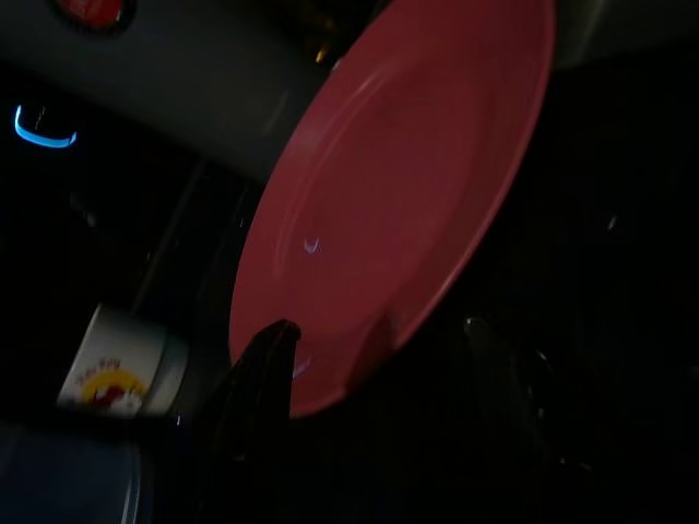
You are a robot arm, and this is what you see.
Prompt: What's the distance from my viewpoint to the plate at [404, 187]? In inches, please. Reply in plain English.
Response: The camera is separated from the plate at [404, 187] by 7.5 in.

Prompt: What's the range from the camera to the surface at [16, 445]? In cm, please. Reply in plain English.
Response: Relative to the camera, the surface at [16, 445] sits at a depth of 30.6 cm.

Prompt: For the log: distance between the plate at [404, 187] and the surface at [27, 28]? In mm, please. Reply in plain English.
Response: The actual distance between the plate at [404, 187] and the surface at [27, 28] is close to 256 mm.

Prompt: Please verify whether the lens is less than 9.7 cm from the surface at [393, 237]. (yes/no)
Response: no

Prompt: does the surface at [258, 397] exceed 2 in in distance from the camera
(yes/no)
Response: yes

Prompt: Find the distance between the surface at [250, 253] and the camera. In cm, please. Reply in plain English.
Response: The depth of the surface at [250, 253] is 28.6 cm.

